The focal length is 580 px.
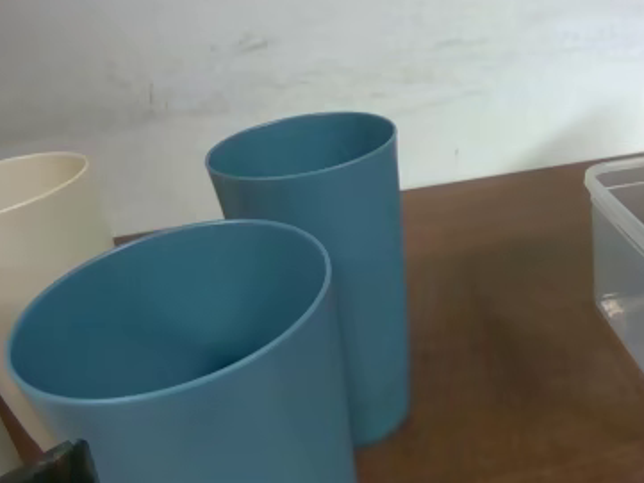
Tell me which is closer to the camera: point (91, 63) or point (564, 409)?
point (564, 409)

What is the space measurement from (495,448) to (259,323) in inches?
6.29

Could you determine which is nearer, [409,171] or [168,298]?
[168,298]

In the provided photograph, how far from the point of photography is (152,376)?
229 millimetres

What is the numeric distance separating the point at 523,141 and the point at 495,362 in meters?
0.337

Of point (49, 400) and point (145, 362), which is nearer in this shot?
point (49, 400)

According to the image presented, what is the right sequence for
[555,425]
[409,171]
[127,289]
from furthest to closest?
[409,171], [555,425], [127,289]

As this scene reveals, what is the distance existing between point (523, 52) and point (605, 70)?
0.308ft

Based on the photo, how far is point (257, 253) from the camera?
214 millimetres

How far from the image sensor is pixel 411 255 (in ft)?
1.636

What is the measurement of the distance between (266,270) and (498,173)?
479mm

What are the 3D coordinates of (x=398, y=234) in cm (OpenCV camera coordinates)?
(3.8, -0.3, 28.2)

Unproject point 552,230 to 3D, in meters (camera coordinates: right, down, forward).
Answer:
(0.203, -0.009, 0.493)

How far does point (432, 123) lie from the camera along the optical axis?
0.609 metres

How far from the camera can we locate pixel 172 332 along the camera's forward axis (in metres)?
0.232

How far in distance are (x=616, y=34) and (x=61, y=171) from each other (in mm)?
532

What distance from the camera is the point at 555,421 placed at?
309 millimetres

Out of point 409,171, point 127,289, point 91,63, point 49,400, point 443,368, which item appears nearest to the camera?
point 49,400

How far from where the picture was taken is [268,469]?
0.539 feet

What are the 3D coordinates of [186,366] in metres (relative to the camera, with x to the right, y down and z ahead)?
(-0.054, 0.050, 0.238)

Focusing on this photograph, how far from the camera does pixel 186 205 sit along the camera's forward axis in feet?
2.122

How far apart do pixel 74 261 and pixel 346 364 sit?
0.459 ft

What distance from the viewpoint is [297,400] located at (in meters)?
0.162
